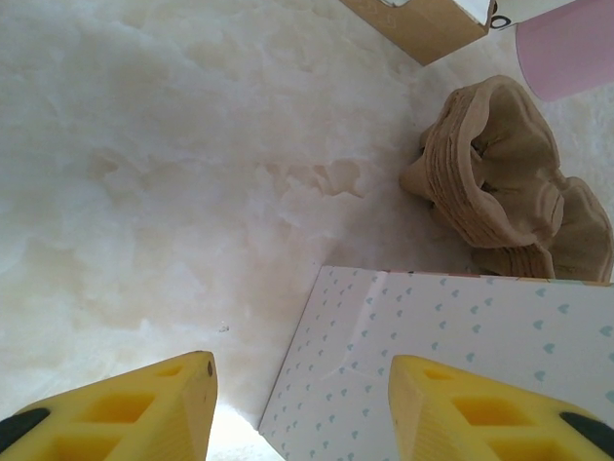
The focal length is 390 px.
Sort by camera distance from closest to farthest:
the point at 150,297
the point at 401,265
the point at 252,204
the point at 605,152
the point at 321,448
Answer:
the point at 321,448
the point at 150,297
the point at 252,204
the point at 401,265
the point at 605,152

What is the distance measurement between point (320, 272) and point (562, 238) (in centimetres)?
23.5

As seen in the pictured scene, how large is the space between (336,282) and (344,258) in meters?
0.036

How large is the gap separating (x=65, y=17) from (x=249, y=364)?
210 mm

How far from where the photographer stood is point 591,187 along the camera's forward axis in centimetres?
48.0

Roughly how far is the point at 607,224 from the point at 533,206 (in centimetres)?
10.9

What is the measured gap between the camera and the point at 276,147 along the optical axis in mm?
246

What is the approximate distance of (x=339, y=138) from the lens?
0.274m

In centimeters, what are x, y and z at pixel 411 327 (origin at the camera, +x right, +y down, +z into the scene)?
(4.8, 4.5, 17.6)

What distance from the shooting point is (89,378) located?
0.185 meters

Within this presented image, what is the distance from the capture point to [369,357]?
7.35 inches

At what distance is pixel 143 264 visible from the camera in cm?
20.1

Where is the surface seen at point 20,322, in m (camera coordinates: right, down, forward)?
(-0.131, 0.042, 0.172)

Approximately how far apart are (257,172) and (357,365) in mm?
127

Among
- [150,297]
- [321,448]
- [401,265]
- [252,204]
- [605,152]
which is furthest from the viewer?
[605,152]

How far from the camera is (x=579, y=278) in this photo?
333 mm

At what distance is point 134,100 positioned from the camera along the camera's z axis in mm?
203

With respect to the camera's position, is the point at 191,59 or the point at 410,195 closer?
the point at 191,59

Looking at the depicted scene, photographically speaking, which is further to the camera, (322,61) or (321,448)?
(322,61)

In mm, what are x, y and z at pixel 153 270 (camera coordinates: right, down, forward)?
(-82, 21, 203)

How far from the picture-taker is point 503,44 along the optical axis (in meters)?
0.391

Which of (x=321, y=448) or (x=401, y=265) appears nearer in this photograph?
(x=321, y=448)

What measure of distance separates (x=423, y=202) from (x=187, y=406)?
277mm
